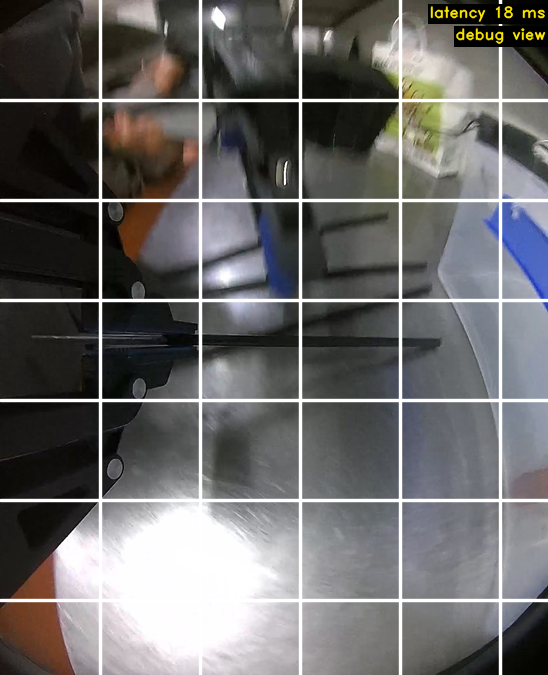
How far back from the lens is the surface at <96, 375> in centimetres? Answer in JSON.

{"result_cm": 6.5}

